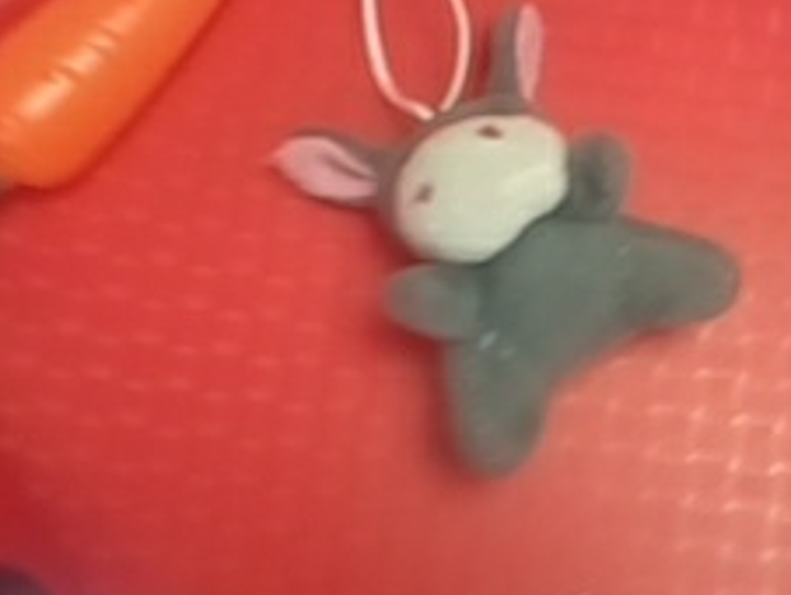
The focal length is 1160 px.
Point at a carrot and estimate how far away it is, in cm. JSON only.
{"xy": [85, 61], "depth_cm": 21.7}
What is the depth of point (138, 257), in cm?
23.0
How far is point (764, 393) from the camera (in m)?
0.227
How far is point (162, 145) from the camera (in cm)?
23.5
